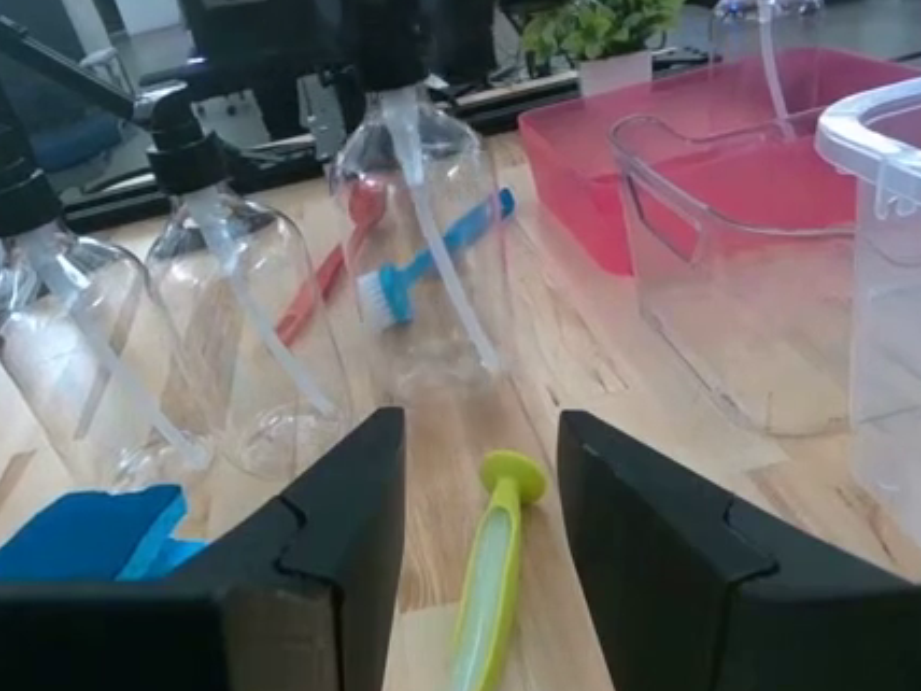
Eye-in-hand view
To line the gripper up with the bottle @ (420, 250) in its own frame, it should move 0.6 centimeters left and 3.0 centimeters down.
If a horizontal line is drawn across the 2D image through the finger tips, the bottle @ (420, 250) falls above it.
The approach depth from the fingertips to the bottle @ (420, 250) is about 22.0 centimeters.
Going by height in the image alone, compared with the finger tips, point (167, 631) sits lower.
